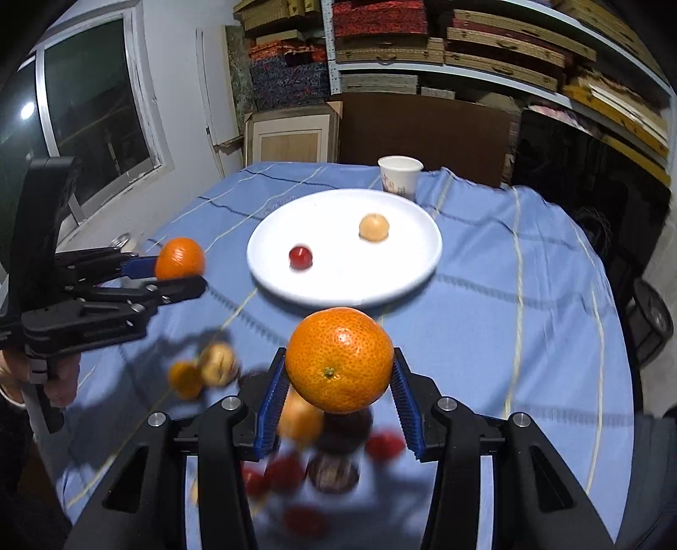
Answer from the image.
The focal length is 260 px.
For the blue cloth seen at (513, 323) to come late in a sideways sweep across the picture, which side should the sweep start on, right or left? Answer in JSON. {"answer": "left"}
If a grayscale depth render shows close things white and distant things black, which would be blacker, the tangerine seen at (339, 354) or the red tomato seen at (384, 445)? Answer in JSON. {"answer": "the red tomato"}
